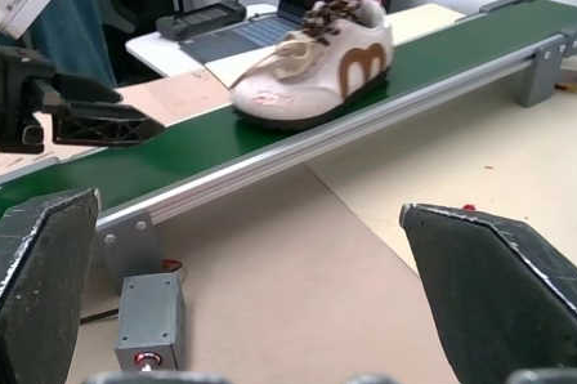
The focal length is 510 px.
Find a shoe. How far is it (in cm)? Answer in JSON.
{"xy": [329, 63], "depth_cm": 40.8}
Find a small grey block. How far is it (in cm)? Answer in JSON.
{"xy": [151, 308], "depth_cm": 31.9}
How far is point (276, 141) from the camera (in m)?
0.40
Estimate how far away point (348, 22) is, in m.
0.42
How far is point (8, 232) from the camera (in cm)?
7.3
